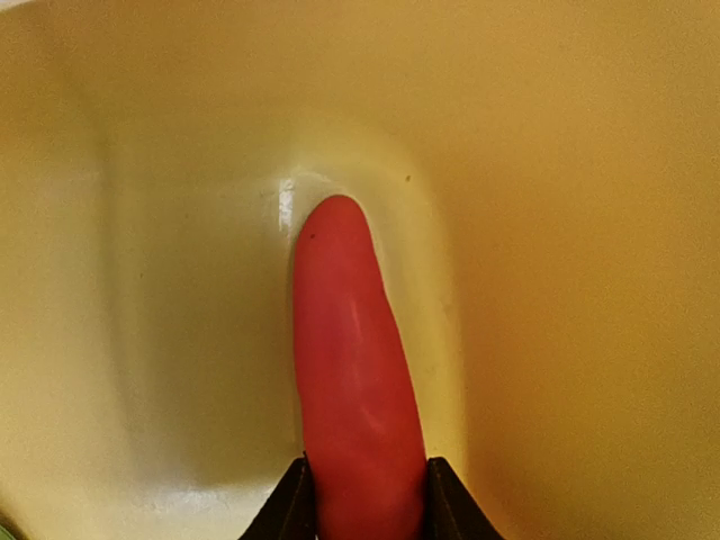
Need depth of the spot at column 204, row 260 from the camera. I need it in mm.
=> Looks like 90 mm.
Give me the direct distance from the spot at column 204, row 260 to the spot at column 455, row 403. I need it in mm.
=> Best guess: 79 mm.
Please compare the spot at column 612, row 525 and the spot at column 425, row 404 and say which is nearer to the camera.
=> That would be the spot at column 612, row 525.
I need to know if the spot at column 451, row 397 is closer than 54 mm to the camera. (Y/N)
=> N
Compute the depth of the spot at column 417, row 349 in camera coordinates. I need it in mm.
=> I'd estimate 104 mm.
Calculate the distance from the spot at column 417, row 349 to the spot at column 451, row 397. I need it in mm.
=> Just about 18 mm.
is the camera less than 140 mm away from the spot at column 455, row 403
(Y/N)
=> Y
Please tell me the depth of the spot at column 182, row 461 as seen from the camera. I need it in mm.
=> Roughly 91 mm from the viewpoint.
